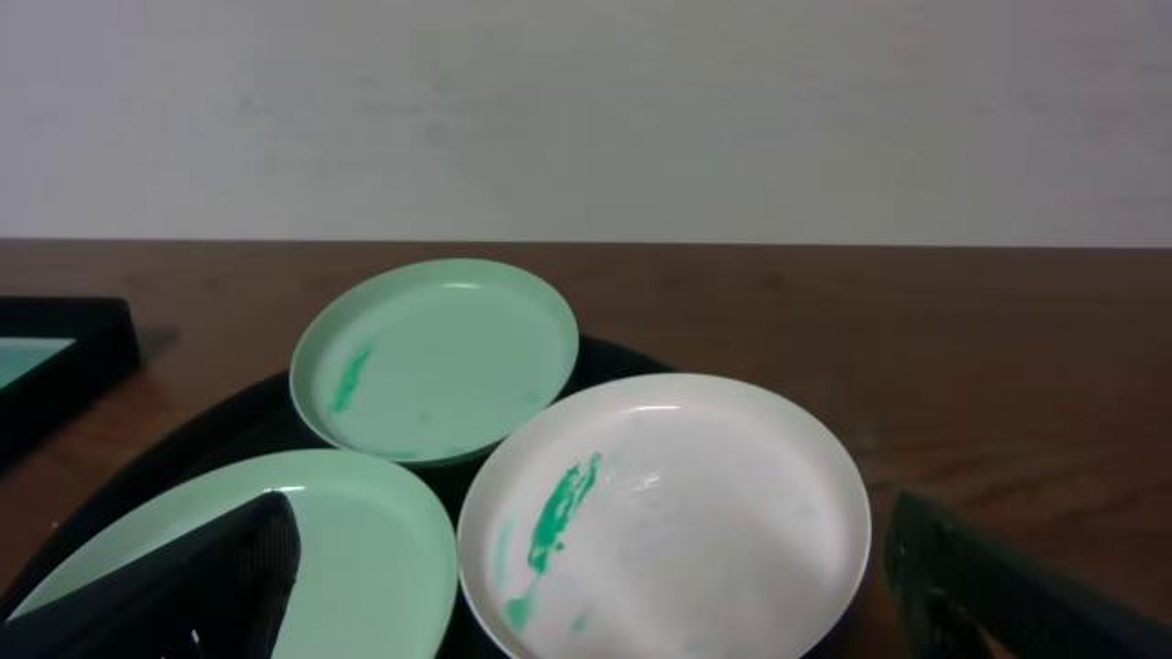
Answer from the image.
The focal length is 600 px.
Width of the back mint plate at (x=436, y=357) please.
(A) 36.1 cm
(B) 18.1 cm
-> (B)
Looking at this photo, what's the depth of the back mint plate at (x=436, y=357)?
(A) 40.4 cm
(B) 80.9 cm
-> (A)
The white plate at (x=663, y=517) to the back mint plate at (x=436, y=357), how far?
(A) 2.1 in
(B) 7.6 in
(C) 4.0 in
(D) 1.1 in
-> (B)
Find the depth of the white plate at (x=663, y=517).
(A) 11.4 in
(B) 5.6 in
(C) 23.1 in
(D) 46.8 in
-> (A)
